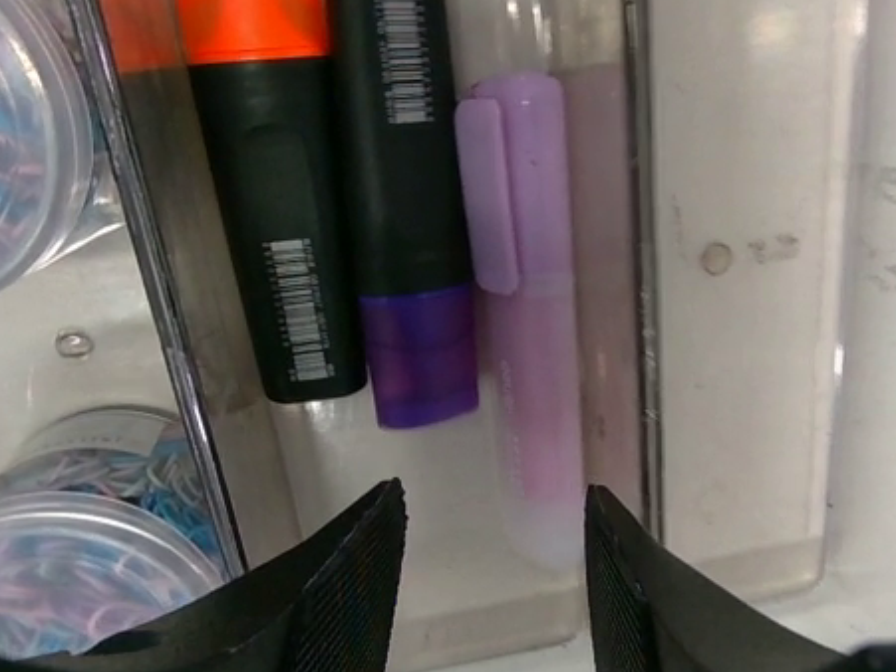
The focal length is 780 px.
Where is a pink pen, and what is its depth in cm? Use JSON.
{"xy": [513, 150], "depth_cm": 16.0}
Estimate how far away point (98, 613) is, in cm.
15.3
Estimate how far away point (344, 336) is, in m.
0.175
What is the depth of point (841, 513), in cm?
23.3
